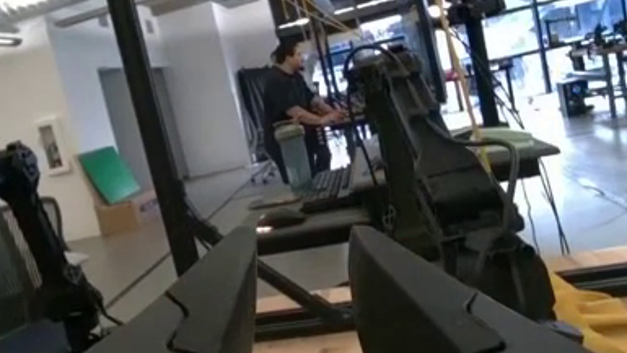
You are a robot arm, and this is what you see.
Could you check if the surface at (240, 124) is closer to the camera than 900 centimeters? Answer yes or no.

yes

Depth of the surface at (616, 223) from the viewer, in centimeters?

311.2

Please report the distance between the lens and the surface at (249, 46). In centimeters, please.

559.5

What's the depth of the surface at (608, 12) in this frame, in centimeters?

541.0

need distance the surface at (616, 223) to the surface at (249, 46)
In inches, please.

150.3

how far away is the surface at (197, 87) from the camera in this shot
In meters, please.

5.490

